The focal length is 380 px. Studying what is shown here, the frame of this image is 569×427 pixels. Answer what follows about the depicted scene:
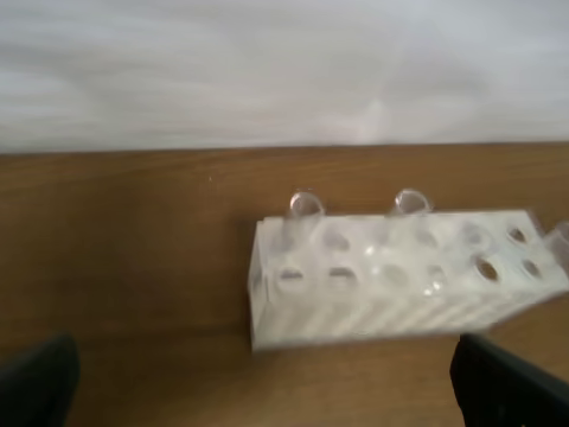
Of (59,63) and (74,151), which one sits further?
(74,151)

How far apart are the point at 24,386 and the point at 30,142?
32.3cm

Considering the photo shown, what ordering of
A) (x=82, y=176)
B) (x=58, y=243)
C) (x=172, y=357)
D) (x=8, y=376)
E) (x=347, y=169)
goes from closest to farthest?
(x=8, y=376) < (x=172, y=357) < (x=58, y=243) < (x=82, y=176) < (x=347, y=169)

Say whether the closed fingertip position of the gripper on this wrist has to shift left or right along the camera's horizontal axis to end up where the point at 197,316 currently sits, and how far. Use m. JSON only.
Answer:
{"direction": "left", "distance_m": 0.059}

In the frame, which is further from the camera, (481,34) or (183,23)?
(481,34)

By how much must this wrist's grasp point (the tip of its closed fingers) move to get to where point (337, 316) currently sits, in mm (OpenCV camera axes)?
(37, 25, 135)

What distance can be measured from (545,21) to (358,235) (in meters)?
0.24

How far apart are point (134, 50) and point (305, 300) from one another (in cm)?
21.4

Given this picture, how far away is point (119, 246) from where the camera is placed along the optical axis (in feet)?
0.98

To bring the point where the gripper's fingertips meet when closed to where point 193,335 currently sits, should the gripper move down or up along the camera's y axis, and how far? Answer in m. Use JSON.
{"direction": "down", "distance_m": 0.051}

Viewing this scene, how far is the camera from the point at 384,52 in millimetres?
309

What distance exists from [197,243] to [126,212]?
0.219 feet

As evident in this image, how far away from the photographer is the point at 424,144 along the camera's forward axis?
1.352 feet

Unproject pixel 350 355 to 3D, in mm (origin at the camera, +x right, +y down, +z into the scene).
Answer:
(47, 103, 280)

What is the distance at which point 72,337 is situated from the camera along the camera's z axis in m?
0.26

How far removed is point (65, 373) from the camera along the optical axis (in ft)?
0.29

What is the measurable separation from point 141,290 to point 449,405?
235 mm

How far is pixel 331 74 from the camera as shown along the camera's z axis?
1.044 feet

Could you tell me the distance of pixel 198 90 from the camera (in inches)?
12.25

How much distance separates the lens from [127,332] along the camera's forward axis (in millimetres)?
264

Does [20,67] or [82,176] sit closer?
[20,67]

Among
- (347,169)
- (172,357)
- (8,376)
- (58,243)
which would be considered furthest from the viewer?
(347,169)

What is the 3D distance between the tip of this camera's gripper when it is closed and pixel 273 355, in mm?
187

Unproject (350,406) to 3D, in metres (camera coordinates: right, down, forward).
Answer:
(0.044, 0.131, 0.262)

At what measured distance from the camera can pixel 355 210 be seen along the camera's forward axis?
1.146ft

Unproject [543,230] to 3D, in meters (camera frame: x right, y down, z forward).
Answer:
(0.241, 0.016, 0.369)

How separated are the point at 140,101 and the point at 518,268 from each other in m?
0.30
